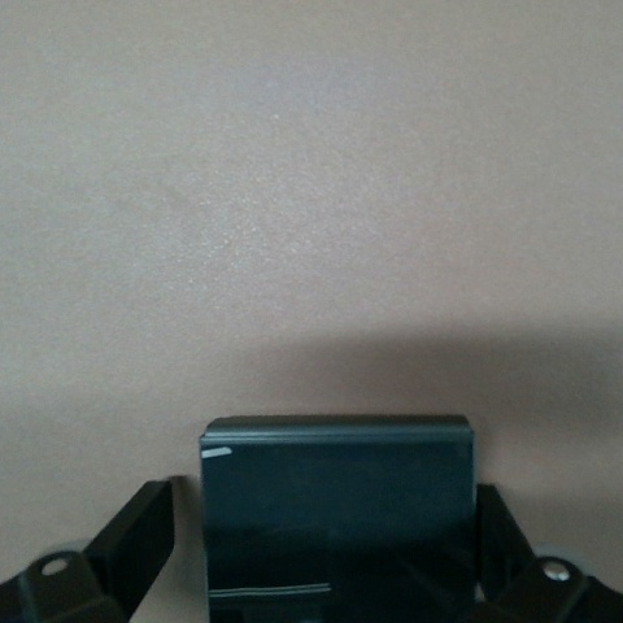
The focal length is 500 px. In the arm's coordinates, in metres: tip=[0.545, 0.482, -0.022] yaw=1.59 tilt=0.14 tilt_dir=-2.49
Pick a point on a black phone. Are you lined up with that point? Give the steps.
Black phone: pixel (335, 480)
Spot straight below the gripper: (324, 496)
Offset right in the image: about 0.008 m
Offset up in the image: about 0.017 m
Image right, in the arm's axes = (cos(yaw), sin(yaw)) = (cos(1.59), sin(1.59)) = (-0.019, 1.000)
Image up, in the arm's axes = (-sin(yaw), cos(yaw)) = (-1.000, -0.019)
Move = offset right * image right + offset up * image up = 0.008 * (-0.019, 1.000) + 0.017 * (-1.000, -0.019) = (-0.017, 0.008) m
Goal = tip + move = (0.545, 0.482) + (-0.017, 0.008) = (0.528, 0.490) m
Length of the move = sqrt((-0.017)^2 + 0.008^2) = 0.019 m
Lined up (within 0.02 m)? 0.019 < 0.02, so yes
